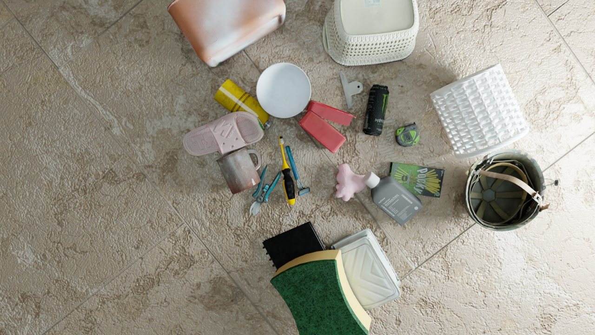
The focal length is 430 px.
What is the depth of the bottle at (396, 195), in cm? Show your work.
Edge pixels: (366, 174), (414, 215)
Actual span ~ 17.5 cm
Span in the image = sqrt((414 - 366)**2 + (215 - 174)**2) = 63 px
Distance = focal length * actual span / span in the image = 430 * 17.5 / 63 = 119.4 cm
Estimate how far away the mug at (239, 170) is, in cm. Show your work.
Edge pixels: (223, 176), (261, 159)
Actual span ~ 11.4 cm
Span in the image = sqrt((261 - 223)**2 + (176 - 159)**2) = 42 px
Distance = focal length * actual span / span in the image = 430 * 11.4 / 42 = 116.7 cm
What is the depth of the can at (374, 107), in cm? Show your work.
Edge pixels: (380, 85), (371, 135)
Actual span ~ 14.1 cm
Span in the image = sqrt((380 - 371)**2 + (135 - 85)**2) = 51 px
Distance = focal length * actual span / span in the image = 430 * 14.1 / 51 = 118.9 cm
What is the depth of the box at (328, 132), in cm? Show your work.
Edge pixels: (302, 117), (345, 140)
Actual span ~ 13.0 cm
Span in the image = sqrt((345 - 302)**2 + (140 - 117)**2) = 49 px
Distance = focal length * actual span / span in the image = 430 * 13.0 / 49 = 114.1 cm
